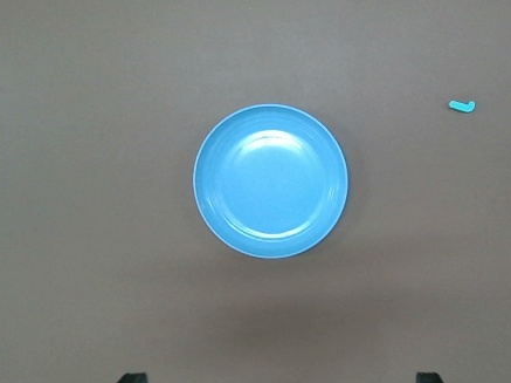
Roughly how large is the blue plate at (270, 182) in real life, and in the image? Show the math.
Actual span ≈ 19.9 cm
Edge pixels: (193, 181), (349, 181)
Span in pixels = 349 − 193 = 156 px
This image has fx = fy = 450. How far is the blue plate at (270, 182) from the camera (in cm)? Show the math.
Depth = focal length × actual span ÷ span in pixels = 450 × 19.9 ÷ 156 = 57.4 cm
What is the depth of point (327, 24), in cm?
57.6
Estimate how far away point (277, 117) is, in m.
0.581
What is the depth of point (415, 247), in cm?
62.3
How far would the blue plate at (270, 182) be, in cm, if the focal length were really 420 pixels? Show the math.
Depth = focal length × actual span ÷ span in pixels = 420 × 19.9 ÷ 156 = 53.6 cm
